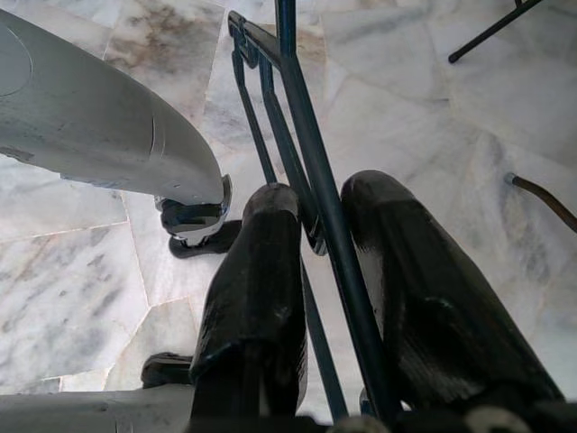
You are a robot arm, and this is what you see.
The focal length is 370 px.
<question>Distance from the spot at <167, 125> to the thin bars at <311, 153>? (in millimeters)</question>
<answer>242 millimeters</answer>
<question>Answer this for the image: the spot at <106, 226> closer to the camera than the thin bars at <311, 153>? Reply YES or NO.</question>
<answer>NO</answer>
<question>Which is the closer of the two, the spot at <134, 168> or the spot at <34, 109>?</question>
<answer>the spot at <34, 109></answer>
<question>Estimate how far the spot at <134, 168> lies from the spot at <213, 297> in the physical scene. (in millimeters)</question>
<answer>255 millimeters</answer>
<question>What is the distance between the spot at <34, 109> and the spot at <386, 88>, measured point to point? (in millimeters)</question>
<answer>906 millimeters</answer>
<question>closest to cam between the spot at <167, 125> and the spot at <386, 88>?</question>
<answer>the spot at <167, 125></answer>
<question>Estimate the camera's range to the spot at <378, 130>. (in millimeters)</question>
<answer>935 millimeters</answer>
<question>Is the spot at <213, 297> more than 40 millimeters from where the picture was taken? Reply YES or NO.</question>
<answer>YES</answer>
